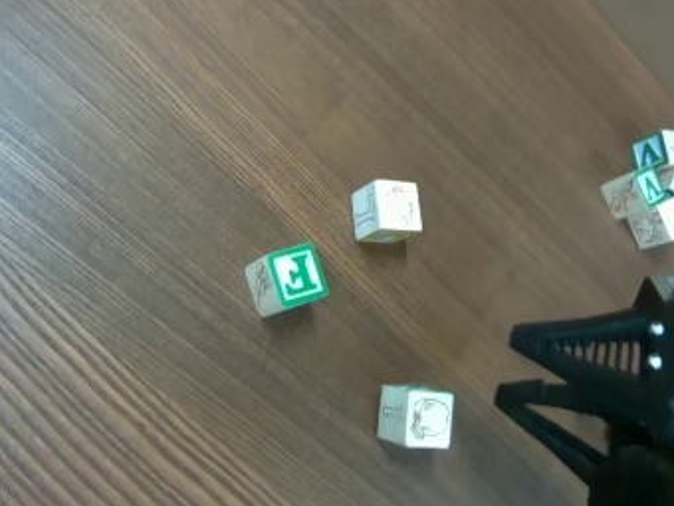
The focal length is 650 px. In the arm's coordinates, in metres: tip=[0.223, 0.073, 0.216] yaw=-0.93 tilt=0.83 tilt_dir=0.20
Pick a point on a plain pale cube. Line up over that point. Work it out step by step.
Plain pale cube: pixel (387, 199)
Going straight down, the gripper lands at: (80, 448)
Error right in the picture ≈ 0.154 m
Error up in the picture ≈ 0.140 m
Picture right, in the arm's axes = (cos(yaw), sin(yaw)) = (cos(-0.93), sin(-0.93)) = (0.598, -0.802)
Picture up, in the arm's axes = (-sin(yaw), cos(yaw)) = (0.802, 0.598)
Move = error right × picture right + error up × picture up = 0.154 × (0.598, -0.802) + 0.140 × (0.802, 0.598) = (0.204, -0.040) m
New position = tip + move = (0.223, 0.073) + (0.204, -0.040) = (0.427, 0.033) m
Length of the move = √(0.204² + (-0.040)²) = 0.208 m
Already lined up (within 0.02 m)? 0.208 ≥ 0.02, so no
